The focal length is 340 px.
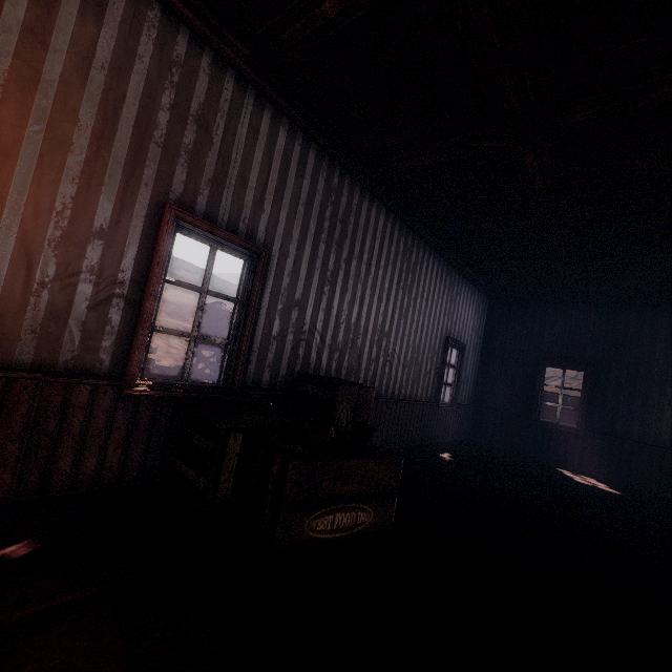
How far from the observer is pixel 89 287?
95.7 inches

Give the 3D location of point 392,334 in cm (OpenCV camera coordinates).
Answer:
(94, -3, 561)

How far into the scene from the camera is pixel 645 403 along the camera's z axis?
22.5ft

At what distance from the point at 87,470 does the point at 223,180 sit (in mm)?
2647

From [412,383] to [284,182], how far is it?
13.8 feet

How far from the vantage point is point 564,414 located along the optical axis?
2478 cm

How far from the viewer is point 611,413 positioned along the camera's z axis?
7.17 m

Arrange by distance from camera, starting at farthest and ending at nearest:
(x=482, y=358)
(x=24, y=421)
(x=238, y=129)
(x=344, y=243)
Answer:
(x=482, y=358) > (x=344, y=243) > (x=238, y=129) > (x=24, y=421)

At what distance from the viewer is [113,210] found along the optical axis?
250 cm

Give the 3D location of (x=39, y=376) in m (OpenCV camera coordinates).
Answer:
(-1.97, 0.27, 2.23)

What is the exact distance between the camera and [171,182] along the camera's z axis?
278 cm

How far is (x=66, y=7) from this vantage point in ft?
7.21

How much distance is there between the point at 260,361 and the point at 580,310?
7.82 metres

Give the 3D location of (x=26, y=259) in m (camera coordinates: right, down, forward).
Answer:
(-1.99, -0.49, 2.17)

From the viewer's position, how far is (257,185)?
3.40m

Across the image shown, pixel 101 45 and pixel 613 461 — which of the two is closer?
pixel 101 45

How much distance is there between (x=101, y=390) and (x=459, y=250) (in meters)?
6.33

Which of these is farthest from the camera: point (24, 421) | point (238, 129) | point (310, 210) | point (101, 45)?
point (310, 210)

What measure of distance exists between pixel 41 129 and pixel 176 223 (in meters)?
0.94

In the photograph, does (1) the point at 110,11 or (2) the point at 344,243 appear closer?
(1) the point at 110,11

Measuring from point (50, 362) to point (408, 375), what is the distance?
5113 mm

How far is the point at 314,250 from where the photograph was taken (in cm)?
408

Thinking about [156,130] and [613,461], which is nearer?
[156,130]
